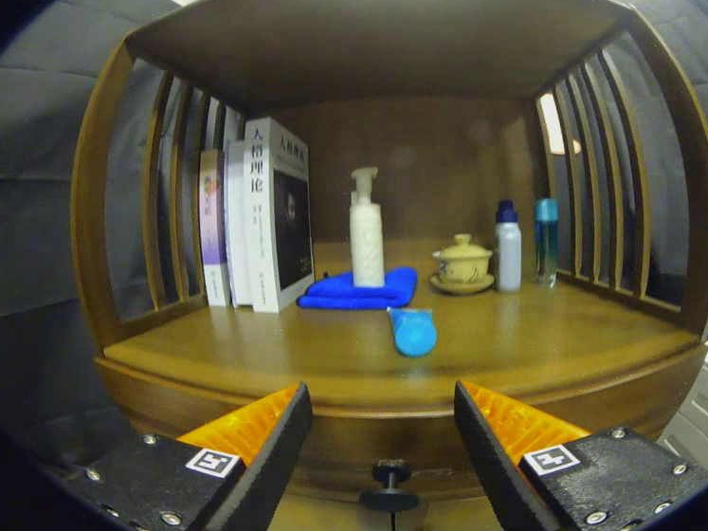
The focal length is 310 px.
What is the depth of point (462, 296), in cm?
38.4
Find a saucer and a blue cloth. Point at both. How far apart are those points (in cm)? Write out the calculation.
Saucer: at (462, 288), depth ≈ 38.8 cm
Blue cloth: at (331, 293), depth ≈ 37.1 cm
Difference across the image ≈ 16.4 cm
Depth difference = 38.8 - 37.1 = 1.7 cm
Total distance = sqrt(difference across the image^2 + depth difference^2) = sqrt(16.4^2 + 1.7^2) = 16.5 cm
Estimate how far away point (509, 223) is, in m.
0.39
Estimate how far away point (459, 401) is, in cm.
13.5
